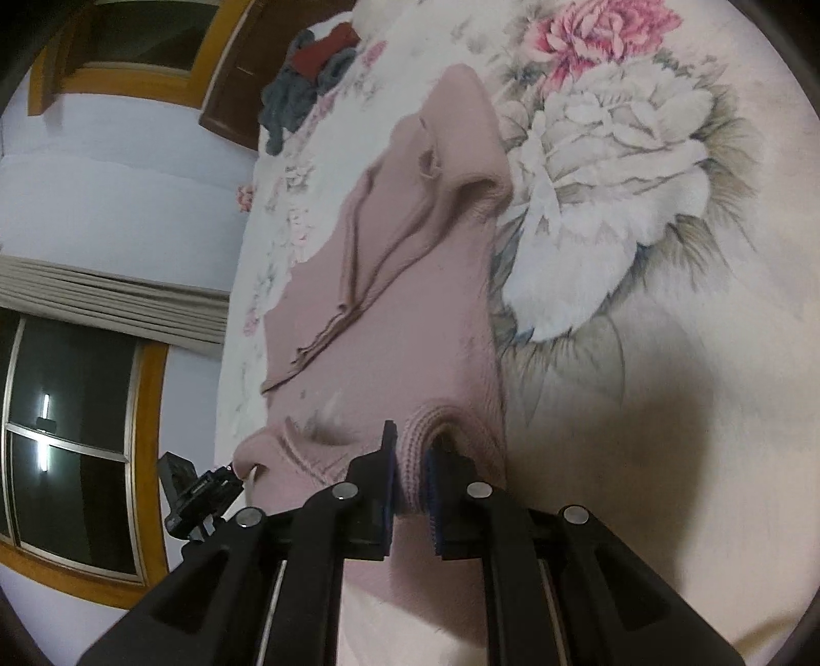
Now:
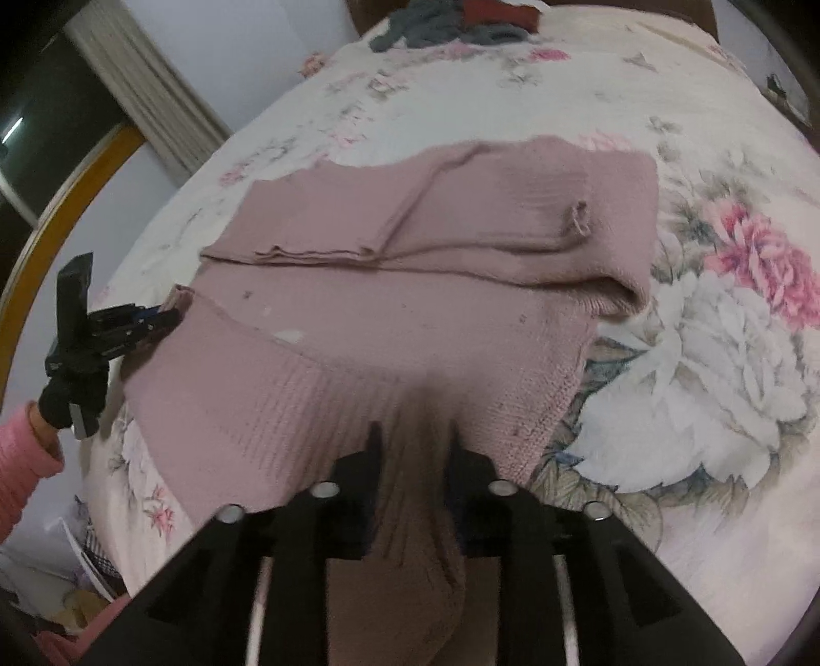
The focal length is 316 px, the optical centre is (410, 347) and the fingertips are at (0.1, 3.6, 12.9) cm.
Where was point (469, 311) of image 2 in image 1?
[412, 293]
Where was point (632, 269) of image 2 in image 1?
[471, 165]
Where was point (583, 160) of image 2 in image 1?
[419, 117]
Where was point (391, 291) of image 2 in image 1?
[373, 320]
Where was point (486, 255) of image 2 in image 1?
[402, 247]
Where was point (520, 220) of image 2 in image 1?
[409, 203]
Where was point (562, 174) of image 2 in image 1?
[412, 143]
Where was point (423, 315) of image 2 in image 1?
[391, 320]
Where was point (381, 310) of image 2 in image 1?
[371, 337]
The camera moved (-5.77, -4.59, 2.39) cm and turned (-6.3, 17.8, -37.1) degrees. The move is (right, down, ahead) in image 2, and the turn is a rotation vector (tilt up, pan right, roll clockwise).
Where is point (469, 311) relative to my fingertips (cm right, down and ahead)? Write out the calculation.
Same point in image 1: (412, 293)
Lens distortion: small
With the camera's turn undone = (412, 293) rotated by (6.3, -17.8, 37.1) degrees = (363, 238)
Shift in x = 363 − 469 = -106 px
Pixels from centre = 363 − 410 = -47 px
Depth = (focal length × move right − pixels from centre × move ahead) ÷ shift = (316 × (-5.77) − (-47) × 2.39) ÷ (-106) = (-1823.32 − (-112.33)) ÷ (-106) = -1710.99 ÷ (-106) = 16.1 cm
Right of the camera = (x − centre x) × depth ÷ focal length = (469 − 410) × 16.1 ÷ 316 = 3.0 cm
Down from the camera = (y − centre y) × depth ÷ focal length = (311 − 347) × 16.1 ÷ 316 = -1.8 cm
From the fingertips = (right, down, depth) − fingertips = (3.0, -1.8, 16.1) − (0.1, 3.6, 12.9) = (2.9, -5.4, 3.2) cm
Would the fingertips close on that exact spot? no
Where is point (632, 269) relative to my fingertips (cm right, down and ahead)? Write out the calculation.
Same point in image 1: (471, 165)
Lens distortion: too large to triangulate
Depth by eye ≈ 12.1 cm
Right of the camera ≈ 10.7 cm
Down from the camera ≈ -3.7 cm
From the fingertips = (right, down, depth) − fingertips = (10.7, -3.7, 12.1) − (0.1, 3.6, 12.9) = (10.6, -7.3, -0.8) cm
Would the fingertips close on that exact spot? no
